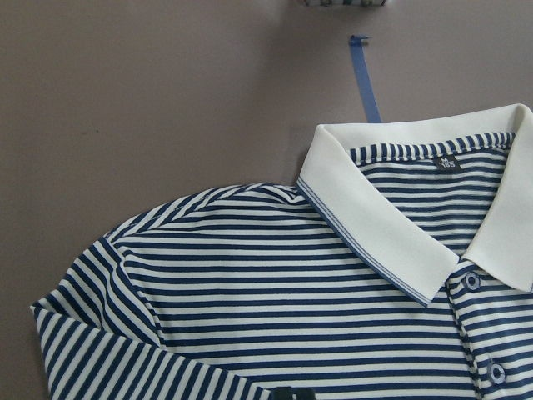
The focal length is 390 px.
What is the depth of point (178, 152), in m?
0.236
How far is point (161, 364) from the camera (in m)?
0.189
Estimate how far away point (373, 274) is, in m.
0.224
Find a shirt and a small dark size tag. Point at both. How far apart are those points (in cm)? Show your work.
Shirt: pixel (372, 279), depth ≈ 22.3 cm
Small dark size tag: pixel (446, 162), depth ≈ 25.4 cm
Gap across the image ≈ 9.1 cm
Depth gap = 25.4 - 22.3 = 3.1 cm
Straight-line distance = sqrt(gap across the image^2 + depth gap^2) = sqrt(9.1^2 + 3.1^2) = 9.6 cm
